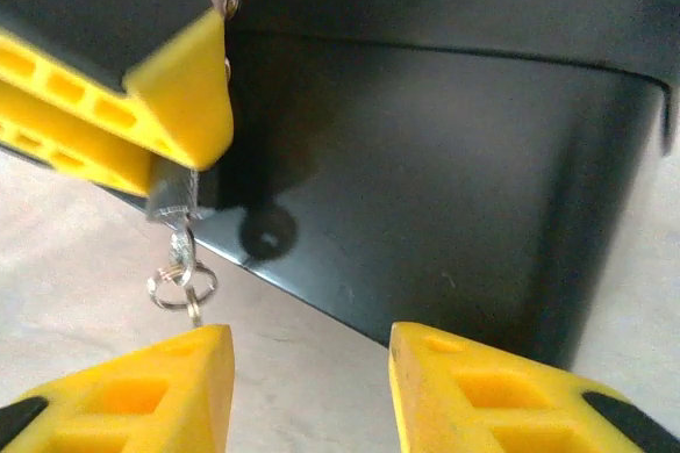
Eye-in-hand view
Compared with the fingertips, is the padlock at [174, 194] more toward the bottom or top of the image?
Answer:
Top.
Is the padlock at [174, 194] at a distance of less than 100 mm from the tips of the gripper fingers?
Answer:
Yes.
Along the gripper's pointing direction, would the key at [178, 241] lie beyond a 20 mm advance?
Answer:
Yes.
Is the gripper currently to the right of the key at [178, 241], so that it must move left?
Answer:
Yes.
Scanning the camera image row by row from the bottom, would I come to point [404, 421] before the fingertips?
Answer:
Yes.
